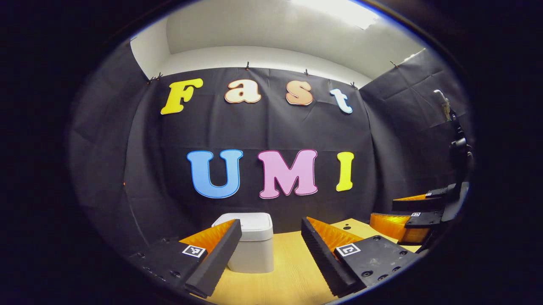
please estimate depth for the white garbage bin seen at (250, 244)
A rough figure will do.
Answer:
Around 341 mm.
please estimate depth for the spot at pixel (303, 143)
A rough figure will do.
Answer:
Around 807 mm.
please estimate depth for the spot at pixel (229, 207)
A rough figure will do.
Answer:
Around 730 mm.
